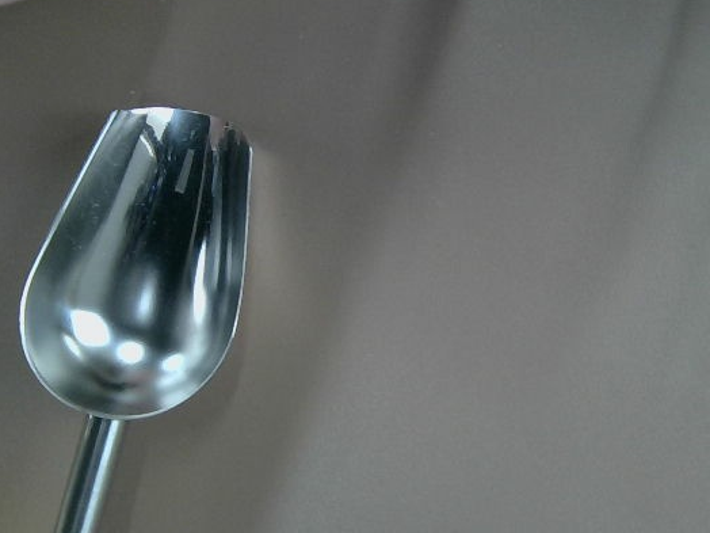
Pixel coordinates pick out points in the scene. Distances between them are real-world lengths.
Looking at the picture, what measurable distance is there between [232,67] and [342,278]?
0.117m

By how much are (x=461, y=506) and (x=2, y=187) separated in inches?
11.15

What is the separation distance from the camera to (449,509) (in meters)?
0.312

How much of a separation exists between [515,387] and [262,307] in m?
0.133

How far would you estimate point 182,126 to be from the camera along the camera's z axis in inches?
12.04

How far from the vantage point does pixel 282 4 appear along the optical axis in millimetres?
309

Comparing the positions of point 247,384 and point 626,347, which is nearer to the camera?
point 626,347

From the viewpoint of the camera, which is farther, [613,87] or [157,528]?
[157,528]

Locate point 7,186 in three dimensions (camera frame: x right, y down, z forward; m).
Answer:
(-0.176, -0.040, 0.328)

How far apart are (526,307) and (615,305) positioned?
43 millimetres

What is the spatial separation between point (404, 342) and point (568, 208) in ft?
0.339

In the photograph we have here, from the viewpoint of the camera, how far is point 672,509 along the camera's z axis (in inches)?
11.81

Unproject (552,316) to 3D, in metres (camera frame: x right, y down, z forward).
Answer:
(0.097, 0.025, 0.302)

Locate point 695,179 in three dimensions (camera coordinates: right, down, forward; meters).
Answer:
(0.162, -0.041, 0.292)

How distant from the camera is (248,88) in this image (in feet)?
1.026

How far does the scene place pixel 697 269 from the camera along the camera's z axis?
294 millimetres

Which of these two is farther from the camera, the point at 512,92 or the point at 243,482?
the point at 243,482

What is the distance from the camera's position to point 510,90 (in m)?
0.299

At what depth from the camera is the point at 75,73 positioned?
1.054 ft

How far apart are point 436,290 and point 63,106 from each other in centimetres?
20.8

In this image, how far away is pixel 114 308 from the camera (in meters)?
0.296
